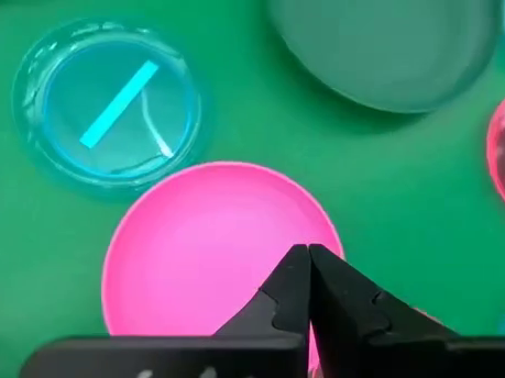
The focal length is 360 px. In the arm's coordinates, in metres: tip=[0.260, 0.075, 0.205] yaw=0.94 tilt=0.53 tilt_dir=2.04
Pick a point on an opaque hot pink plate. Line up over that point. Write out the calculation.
Opaque hot pink plate: at (209, 247)
Where the gripper would land: (223, 250)
Gap right in the picture ≈ -0.013 m
Gap up in the picture ≈ 0.002 m
Picture right, in the arm's axes = (cos(yaw), sin(yaw)) = (cos(0.94), sin(0.94)) = (0.590, 0.808)
Picture up, in the arm's axes = (-sin(yaw), cos(yaw)) = (-0.808, 0.590)
Move = gap right × picture right + gap up × picture up = -0.013 × (0.590, 0.808) + 0.002 × (-0.808, 0.590) = (-0.009, -0.009) m
Target = tip + move = (0.260, 0.075) + (-0.009, -0.009) = (0.251, 0.066) m
Length of the move = √((-0.009)² + (-0.009)²) = 0.013 m
Already lined up (within 0.02 m)? 0.013 < 0.02, so yes
